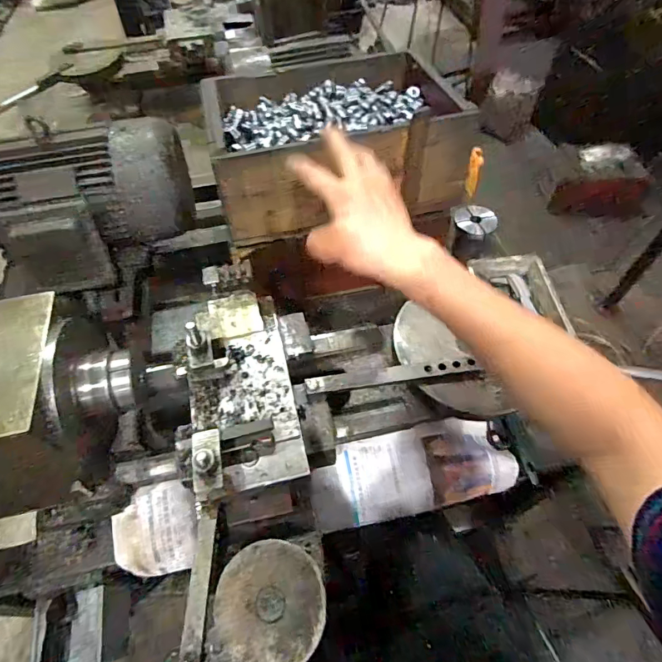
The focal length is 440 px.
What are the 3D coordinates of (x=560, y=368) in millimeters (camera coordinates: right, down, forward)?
(165, 25, 339)

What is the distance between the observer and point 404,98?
67.4 cm

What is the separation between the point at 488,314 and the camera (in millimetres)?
369

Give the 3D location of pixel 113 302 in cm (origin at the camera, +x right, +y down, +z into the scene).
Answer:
(-35.7, -4.9, 69.2)

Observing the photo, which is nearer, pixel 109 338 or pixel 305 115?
pixel 305 115

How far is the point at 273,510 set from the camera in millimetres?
472

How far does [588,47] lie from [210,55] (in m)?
1.931

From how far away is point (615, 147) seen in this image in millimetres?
1891

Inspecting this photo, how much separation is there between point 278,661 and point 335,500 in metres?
0.229

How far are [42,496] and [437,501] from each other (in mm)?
531

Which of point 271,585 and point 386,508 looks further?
point 386,508

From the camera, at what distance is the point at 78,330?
2.163 ft

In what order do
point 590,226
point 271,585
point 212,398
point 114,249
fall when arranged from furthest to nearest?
1. point 590,226
2. point 114,249
3. point 212,398
4. point 271,585

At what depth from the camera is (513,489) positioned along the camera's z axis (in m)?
0.652

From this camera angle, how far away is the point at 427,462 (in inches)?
24.64

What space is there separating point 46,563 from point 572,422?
654 millimetres

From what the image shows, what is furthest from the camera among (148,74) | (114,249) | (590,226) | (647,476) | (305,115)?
(590,226)

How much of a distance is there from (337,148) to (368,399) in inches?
13.05

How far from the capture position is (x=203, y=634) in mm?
401

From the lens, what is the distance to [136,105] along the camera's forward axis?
1206mm

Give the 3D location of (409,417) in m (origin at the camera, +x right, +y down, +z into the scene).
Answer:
(0.097, 0.104, 0.577)

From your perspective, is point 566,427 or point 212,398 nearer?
point 566,427

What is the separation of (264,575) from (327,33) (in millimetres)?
1195
